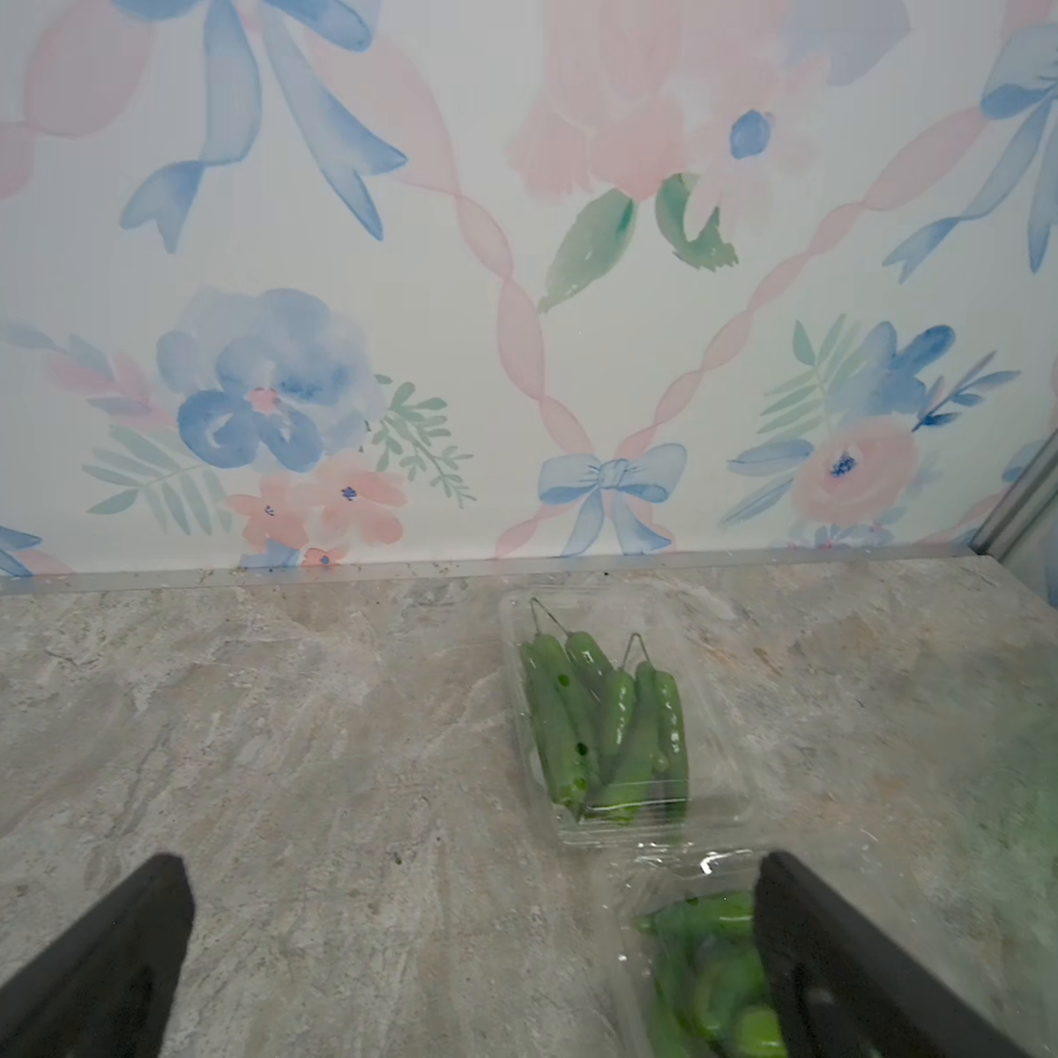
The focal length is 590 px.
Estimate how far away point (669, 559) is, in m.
0.584
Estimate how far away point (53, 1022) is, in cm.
6.4
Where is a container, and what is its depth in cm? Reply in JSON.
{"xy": [619, 611], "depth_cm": 51.0}
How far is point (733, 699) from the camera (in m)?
0.462
